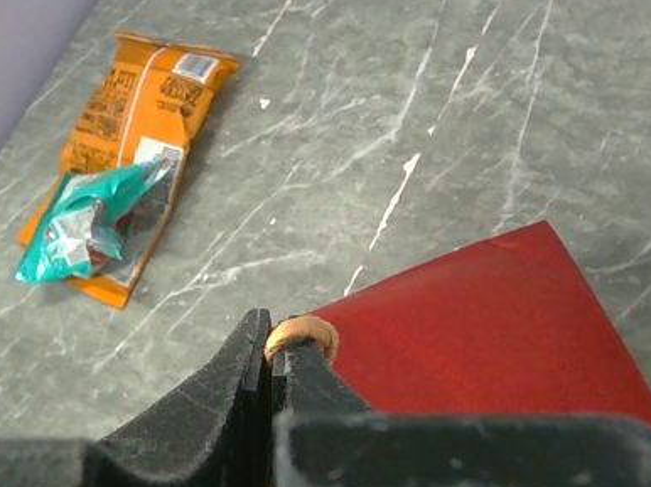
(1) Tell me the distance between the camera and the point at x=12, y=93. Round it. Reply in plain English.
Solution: The point at x=12, y=93 has a depth from the camera of 32in.
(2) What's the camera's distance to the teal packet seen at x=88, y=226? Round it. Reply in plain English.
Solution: Looking through the camera, the teal packet seen at x=88, y=226 is about 24in away.
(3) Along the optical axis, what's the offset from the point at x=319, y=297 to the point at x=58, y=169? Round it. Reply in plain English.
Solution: The depth offset of the point at x=58, y=169 relative to the point at x=319, y=297 is 7in.
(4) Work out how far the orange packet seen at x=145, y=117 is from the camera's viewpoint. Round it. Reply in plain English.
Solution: Judging by eye, the orange packet seen at x=145, y=117 is 27in from the camera.
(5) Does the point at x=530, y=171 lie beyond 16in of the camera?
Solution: Yes
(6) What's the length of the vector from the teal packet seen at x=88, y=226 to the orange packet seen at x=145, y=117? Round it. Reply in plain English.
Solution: The vector from the teal packet seen at x=88, y=226 to the orange packet seen at x=145, y=117 has a length of 5in.
